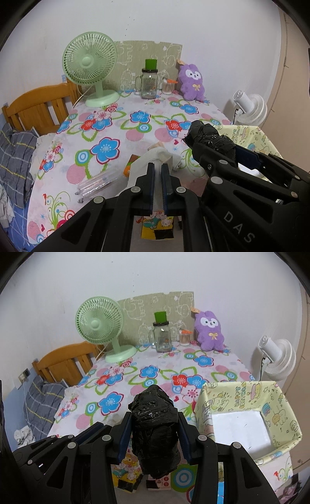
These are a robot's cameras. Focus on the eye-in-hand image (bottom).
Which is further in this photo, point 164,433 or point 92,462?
point 164,433

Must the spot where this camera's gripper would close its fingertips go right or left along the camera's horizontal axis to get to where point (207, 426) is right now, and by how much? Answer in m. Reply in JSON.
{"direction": "right", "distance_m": 0.071}

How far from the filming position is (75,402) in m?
0.367

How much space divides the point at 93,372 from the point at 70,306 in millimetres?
499

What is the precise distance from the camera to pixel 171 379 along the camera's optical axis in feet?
1.249

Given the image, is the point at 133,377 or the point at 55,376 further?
the point at 55,376

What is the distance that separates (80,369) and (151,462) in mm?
933

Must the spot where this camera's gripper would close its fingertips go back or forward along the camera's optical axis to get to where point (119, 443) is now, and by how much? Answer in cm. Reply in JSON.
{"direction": "back", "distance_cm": 5.6}

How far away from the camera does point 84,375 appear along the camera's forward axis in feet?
2.748

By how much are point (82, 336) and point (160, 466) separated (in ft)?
1.814

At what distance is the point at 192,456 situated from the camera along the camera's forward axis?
0.063m

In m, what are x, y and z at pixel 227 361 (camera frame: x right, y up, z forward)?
(0.304, 0.096, 0.417)

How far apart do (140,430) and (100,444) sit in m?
0.040

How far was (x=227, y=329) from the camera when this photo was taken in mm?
543

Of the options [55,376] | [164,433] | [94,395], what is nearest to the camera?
[164,433]

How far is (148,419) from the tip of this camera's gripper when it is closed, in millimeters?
28

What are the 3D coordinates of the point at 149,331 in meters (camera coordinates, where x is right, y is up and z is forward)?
(-0.028, 0.297, 0.615)

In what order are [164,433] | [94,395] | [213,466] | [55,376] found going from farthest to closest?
1. [55,376]
2. [94,395]
3. [164,433]
4. [213,466]

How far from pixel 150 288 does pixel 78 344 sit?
0.560m

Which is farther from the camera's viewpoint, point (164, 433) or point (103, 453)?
point (164, 433)

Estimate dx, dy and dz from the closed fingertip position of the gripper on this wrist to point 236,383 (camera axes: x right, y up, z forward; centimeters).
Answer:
(15.4, 3.9, 5.6)

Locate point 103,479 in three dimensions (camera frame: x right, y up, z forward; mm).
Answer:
(-25, -47, 42)

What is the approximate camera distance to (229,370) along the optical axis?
0.370 metres

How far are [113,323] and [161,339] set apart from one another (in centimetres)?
21.5

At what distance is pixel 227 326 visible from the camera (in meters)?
0.533

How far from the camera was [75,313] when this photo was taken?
0.528m

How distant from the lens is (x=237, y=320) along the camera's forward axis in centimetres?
49.4
